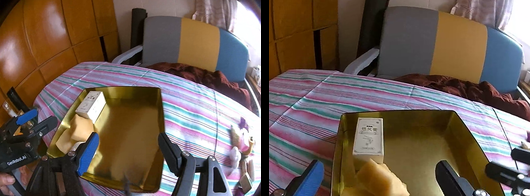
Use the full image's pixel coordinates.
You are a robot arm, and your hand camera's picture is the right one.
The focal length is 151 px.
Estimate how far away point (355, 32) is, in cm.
122.4
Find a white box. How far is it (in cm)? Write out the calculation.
Pixel: (368, 136)
Opposite edges: (354, 139), (383, 140)
Size in pixels = √((383 − 354)² + (140 − 139)²) = 29 px
Physical size ≈ 5.2 cm
Depth = focal length × physical size ÷ size in pixels = 151 × 5.2 ÷ 29 = 27.1 cm
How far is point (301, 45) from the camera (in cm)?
84.9
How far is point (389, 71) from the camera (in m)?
1.048
